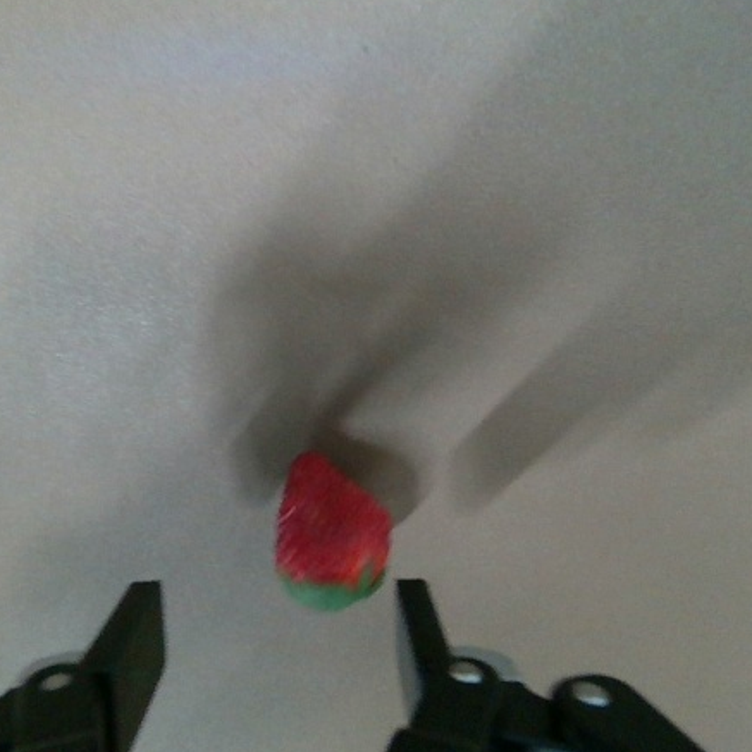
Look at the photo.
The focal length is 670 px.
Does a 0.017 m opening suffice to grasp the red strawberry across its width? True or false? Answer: false
